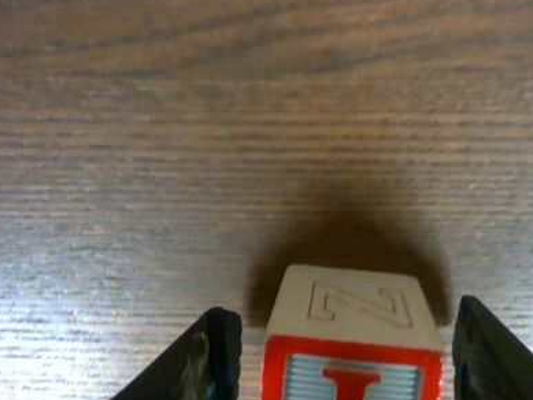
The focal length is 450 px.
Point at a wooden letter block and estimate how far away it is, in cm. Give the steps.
Pixel: (352, 358)
Edge pixels: (266, 341), (442, 353)
Size in the image = sqrt((442 - 266)**2 + (353 - 341)**2) = 176 px
Physical size ~ 3.0 cm
Distance = focal length * physical size / size in the image = 450 * 3.0 / 176 = 7.7 cm
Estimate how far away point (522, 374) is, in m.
0.06
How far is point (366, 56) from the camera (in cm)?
9.4
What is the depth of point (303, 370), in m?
0.07
